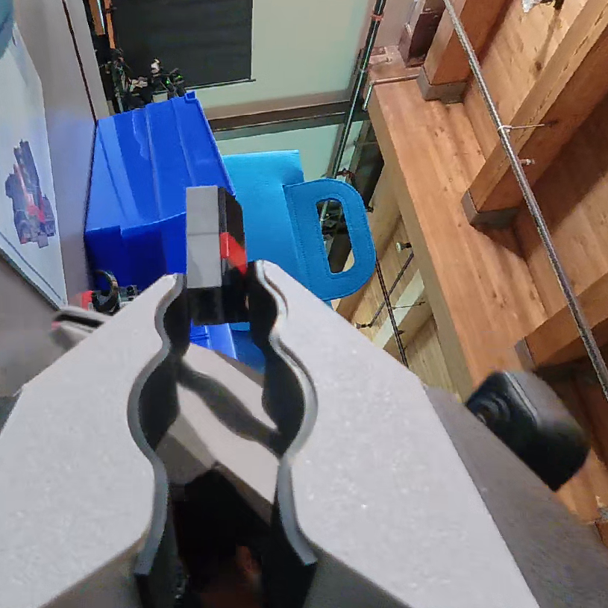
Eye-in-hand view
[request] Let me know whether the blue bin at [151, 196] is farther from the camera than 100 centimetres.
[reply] No
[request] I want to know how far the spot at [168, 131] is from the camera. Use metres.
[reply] 0.525 metres
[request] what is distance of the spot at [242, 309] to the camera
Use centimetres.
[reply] 14.5 centimetres
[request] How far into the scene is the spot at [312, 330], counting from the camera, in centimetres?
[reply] 11.1 centimetres
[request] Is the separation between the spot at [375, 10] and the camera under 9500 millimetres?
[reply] Yes
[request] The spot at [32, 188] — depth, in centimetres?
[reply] 24.1 centimetres
